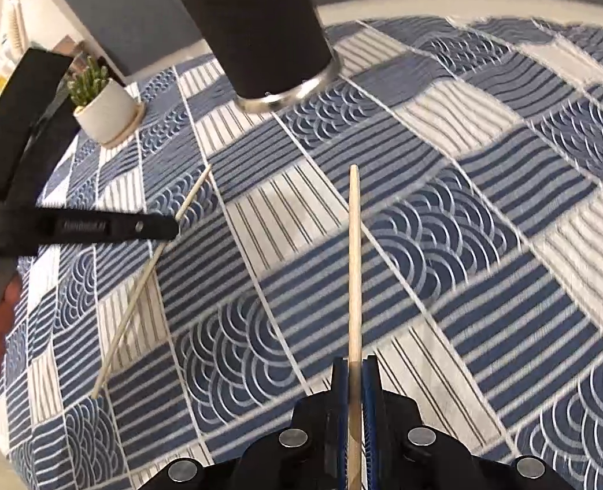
The z-distance from the camera to the surface at x=473, y=34 is 28.4 cm.
The z-distance from the camera to the surface at x=507, y=400 is 13.5 cm.
The z-distance from the camera to the surface at x=492, y=478 is 5.3 cm.
The z-distance from the camera to the surface at x=508, y=66 is 24.5 cm.
The z-distance from the camera to the surface at x=509, y=351 is 14.7 cm.
